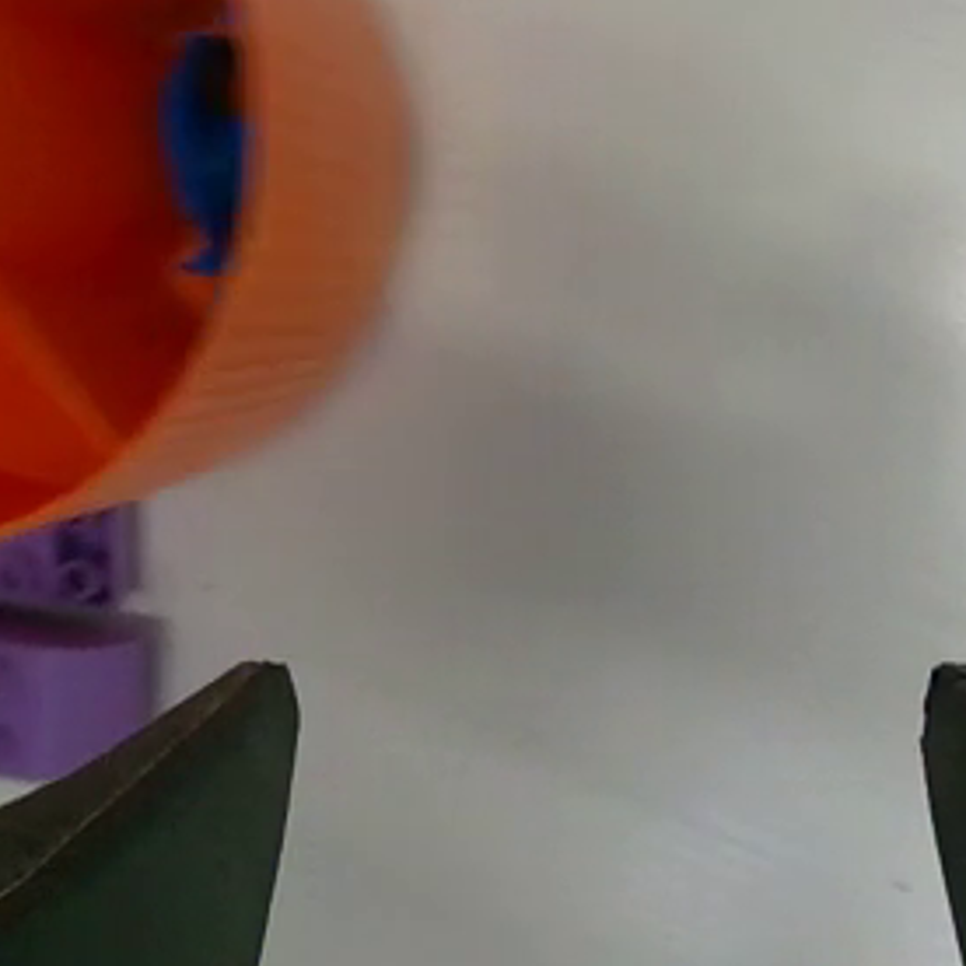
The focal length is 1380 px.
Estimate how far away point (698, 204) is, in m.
0.300
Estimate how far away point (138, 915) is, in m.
0.101
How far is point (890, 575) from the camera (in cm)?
30.4
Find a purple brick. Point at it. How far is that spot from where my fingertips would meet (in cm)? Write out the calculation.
Where the fingertips would meet: at (604, 689), depth ≈ 14.9 cm
Purple brick: at (1, 691), depth ≈ 30.2 cm
Forward = object depth - fingertip depth = 30.2 - 14.9 = 15.3 cm
Right of the fingertips ≈ -13.6 cm
Down from the fingertips ≈ 2.3 cm
Distance = √(forward² + right² + down²) = √(15.3² + (-13.6)² + 2.3²) = 20.6 cm
